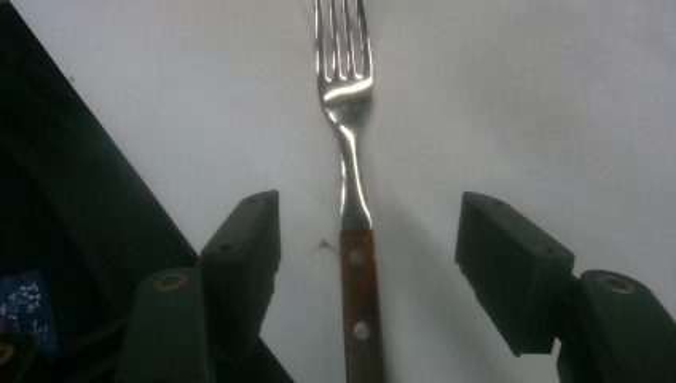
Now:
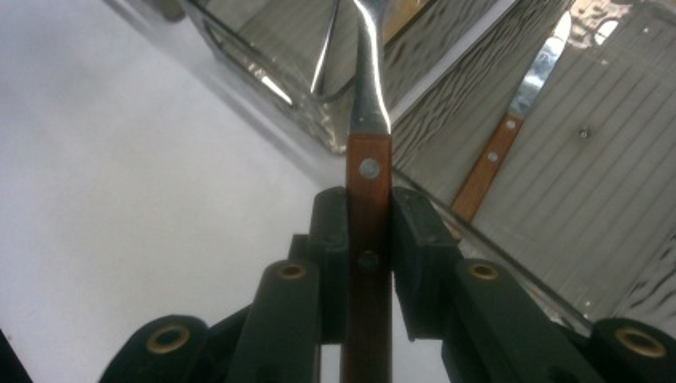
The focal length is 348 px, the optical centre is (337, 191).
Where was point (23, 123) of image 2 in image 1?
out of view
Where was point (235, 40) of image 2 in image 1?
out of view
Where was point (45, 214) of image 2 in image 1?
out of view
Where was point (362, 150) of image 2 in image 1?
moved
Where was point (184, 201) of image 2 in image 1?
out of view
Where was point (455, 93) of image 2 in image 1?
out of view
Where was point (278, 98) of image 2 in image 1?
out of view
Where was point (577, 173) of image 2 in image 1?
out of view
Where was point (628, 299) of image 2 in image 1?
out of view
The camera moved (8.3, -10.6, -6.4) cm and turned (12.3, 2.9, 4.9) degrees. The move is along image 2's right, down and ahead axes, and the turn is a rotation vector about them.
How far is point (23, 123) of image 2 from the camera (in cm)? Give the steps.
Same point in image 1: out of view, so can't triangulate
Depth ≈ 28.7 cm
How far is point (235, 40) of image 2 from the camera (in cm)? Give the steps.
Same point in image 1: out of view, so can't triangulate
Depth ≈ 19.9 cm
